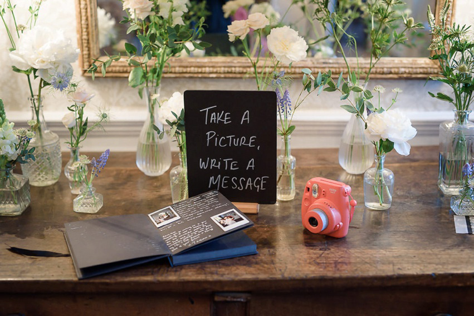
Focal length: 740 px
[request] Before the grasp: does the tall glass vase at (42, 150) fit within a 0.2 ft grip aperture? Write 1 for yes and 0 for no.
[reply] 0
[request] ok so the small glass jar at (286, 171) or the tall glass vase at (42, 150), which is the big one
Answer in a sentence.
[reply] I'd go with the tall glass vase.
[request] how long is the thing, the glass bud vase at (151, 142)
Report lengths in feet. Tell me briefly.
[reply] 0.7 ft, roughly.
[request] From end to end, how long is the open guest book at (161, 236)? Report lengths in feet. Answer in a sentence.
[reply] I'd put the open guest book at (161, 236) at 1.2 ft.
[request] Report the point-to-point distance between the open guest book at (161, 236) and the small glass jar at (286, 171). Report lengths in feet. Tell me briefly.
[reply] Approximately 1.1 ft.
